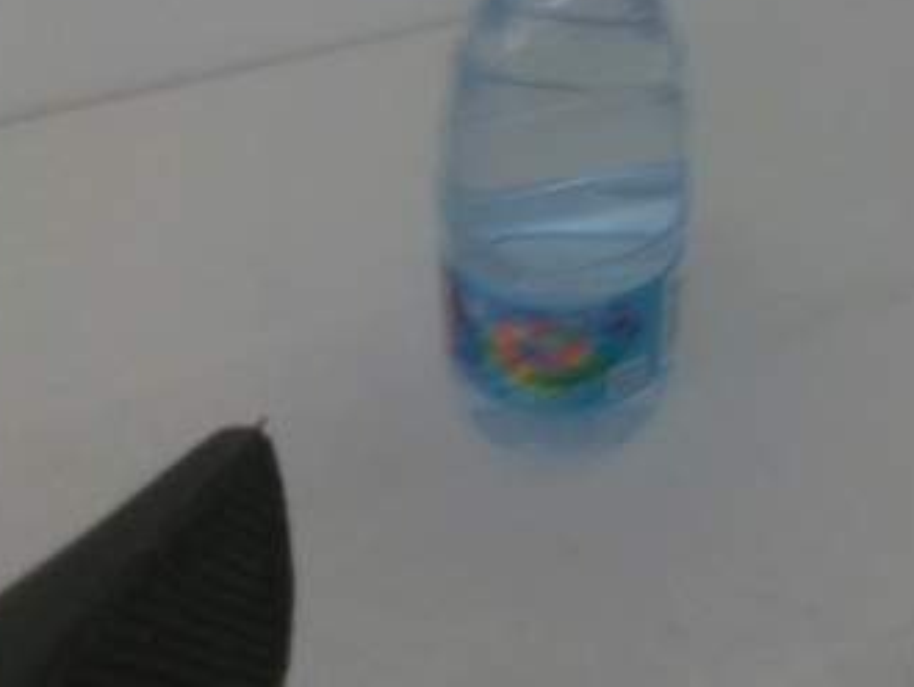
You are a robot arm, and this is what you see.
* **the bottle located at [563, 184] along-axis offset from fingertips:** 16.5 centimetres
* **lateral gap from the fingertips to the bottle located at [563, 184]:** left by 1.7 centimetres
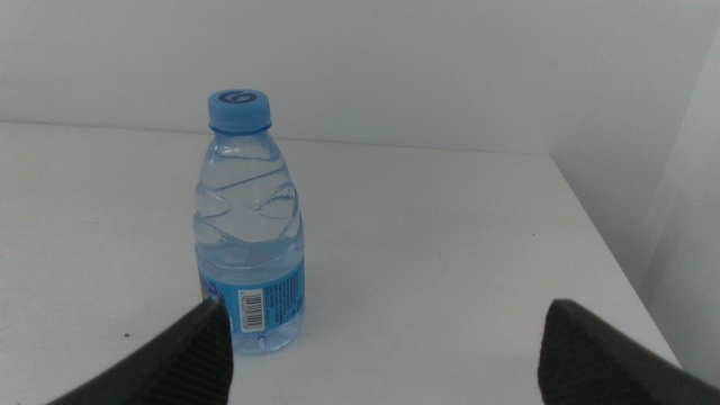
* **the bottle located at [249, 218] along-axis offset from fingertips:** 16.5 centimetres
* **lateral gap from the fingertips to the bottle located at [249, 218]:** left by 7.0 centimetres
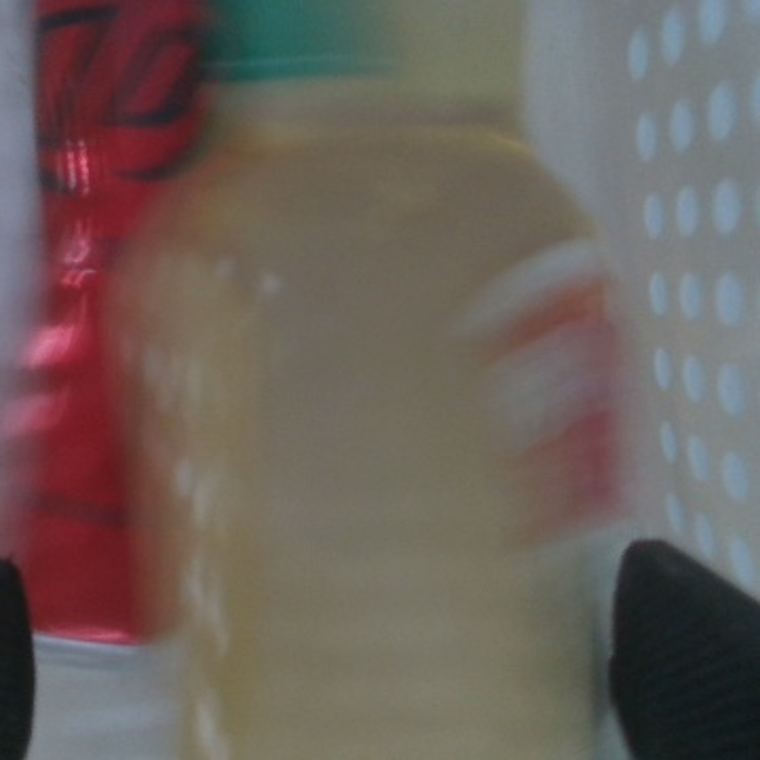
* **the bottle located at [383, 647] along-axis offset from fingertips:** 6.6 centimetres
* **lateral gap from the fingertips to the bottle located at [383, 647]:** right by 1.6 centimetres
